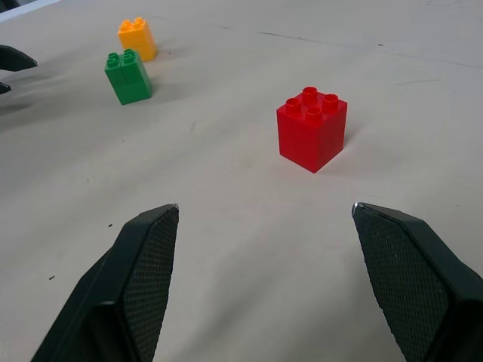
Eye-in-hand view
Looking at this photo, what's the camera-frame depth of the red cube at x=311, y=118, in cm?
16.8 cm
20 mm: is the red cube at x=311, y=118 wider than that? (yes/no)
yes
